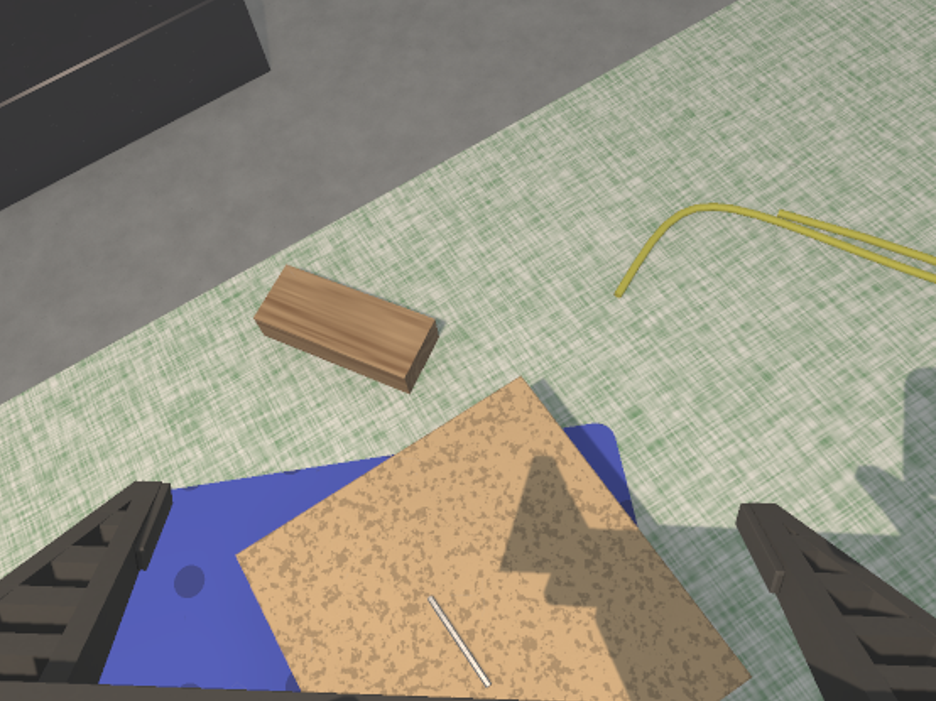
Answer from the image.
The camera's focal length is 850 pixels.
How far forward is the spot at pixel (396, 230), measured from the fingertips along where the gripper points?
38.3 centimetres ahead.
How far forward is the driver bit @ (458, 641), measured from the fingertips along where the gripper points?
14.8 centimetres ahead.
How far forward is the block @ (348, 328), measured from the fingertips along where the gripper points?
30.7 centimetres ahead.
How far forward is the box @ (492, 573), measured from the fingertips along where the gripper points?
17.2 centimetres ahead.
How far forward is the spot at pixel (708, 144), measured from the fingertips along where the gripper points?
40.7 centimetres ahead.
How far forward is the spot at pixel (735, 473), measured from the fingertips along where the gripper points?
23.6 centimetres ahead.
